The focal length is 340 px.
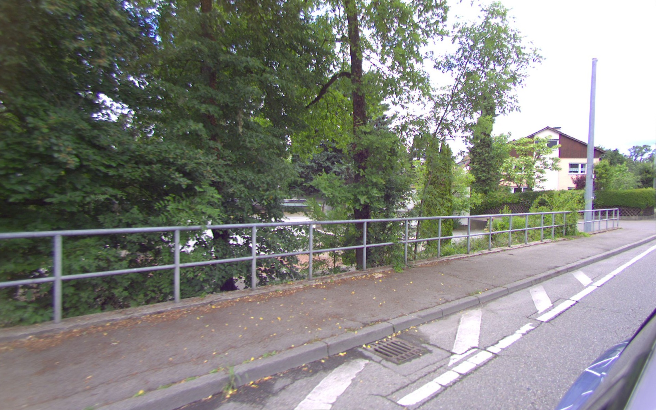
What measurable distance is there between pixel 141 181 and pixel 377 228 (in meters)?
4.89

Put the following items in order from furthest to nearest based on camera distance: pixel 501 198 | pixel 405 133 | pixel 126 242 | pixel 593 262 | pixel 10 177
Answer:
1. pixel 501 198
2. pixel 593 262
3. pixel 405 133
4. pixel 126 242
5. pixel 10 177

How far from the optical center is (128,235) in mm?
4451

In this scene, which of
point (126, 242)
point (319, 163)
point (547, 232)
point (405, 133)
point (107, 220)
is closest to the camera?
point (107, 220)

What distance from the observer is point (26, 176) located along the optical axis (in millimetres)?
3687

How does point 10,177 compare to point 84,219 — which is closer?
point 10,177

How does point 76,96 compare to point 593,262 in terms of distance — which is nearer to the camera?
point 76,96

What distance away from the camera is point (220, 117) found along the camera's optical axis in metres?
6.06

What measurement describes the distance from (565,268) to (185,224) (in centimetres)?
786

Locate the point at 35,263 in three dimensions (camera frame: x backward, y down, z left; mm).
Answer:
(-4135, 738, 3509)

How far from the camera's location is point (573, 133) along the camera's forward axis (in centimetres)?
3683

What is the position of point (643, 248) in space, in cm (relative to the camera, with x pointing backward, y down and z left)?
(-1124, 150, -1061)

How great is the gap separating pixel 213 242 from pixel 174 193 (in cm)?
99

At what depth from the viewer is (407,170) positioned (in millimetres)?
7679

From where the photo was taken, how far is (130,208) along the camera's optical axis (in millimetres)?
4788

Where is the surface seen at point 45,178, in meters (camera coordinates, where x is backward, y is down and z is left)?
(-3.78, -0.24, 3.10)

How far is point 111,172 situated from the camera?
4.12m

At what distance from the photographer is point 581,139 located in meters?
36.9

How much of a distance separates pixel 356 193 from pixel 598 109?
55.4ft

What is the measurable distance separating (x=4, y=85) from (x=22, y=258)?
5.99ft

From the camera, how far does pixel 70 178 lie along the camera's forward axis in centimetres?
390

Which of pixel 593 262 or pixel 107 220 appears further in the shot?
pixel 593 262

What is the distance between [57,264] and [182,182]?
1.93 metres
